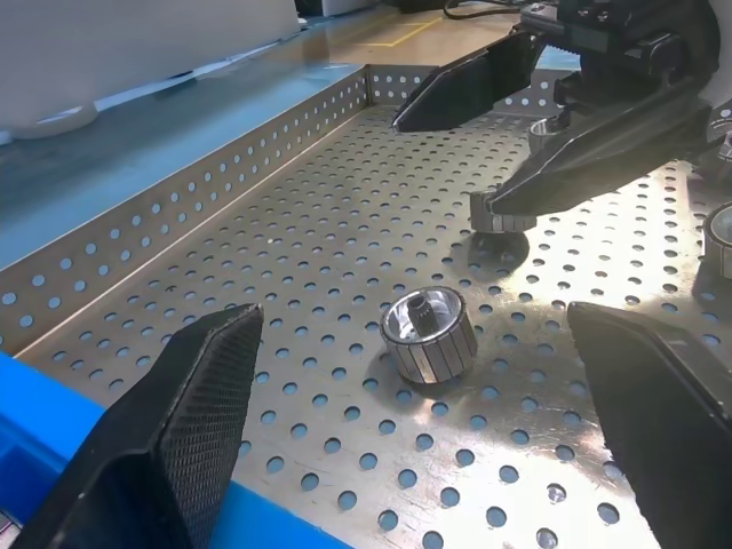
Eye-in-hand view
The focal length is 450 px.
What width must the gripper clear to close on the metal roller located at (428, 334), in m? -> About 0.033 metres.
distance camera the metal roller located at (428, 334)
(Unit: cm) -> About 18.0 centimetres.
